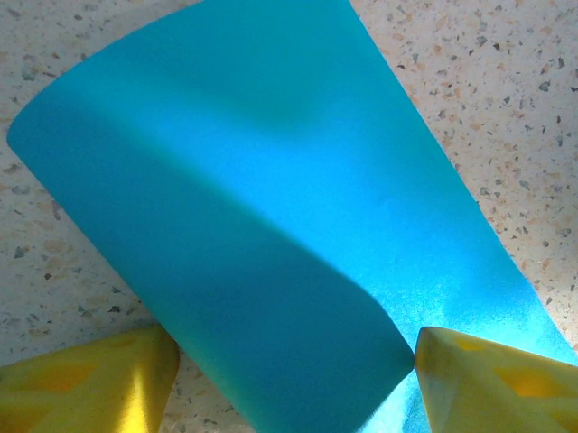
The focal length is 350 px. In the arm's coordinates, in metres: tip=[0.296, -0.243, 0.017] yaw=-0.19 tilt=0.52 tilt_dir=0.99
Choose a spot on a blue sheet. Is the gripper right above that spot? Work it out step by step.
Blue sheet: at (239, 152)
Going straight down, the gripper lands at: (293, 345)
Error right in the image ~ -0.015 m
Error up in the image ~ 0.050 m
Image right, in the arm's axes = (cos(yaw), sin(yaw)) = (cos(-0.19), sin(-0.19)) = (0.982, -0.189)
Image up, in the arm's axes = (-sin(yaw), cos(yaw)) = (0.189, 0.982)
Move = error right * image right + error up * image up = -0.015 * (0.982, -0.189) + 0.050 * (0.189, 0.982) = (-0.005, 0.052) m
Goal = tip + move = (0.296, -0.243) + (-0.005, 0.052) = (0.291, -0.191) m
Distance to move = sqrt((-0.005)**2 + 0.052**2) = 0.052 m
Lined up (within 0.02 m)? 0.052 >= 0.02, so no
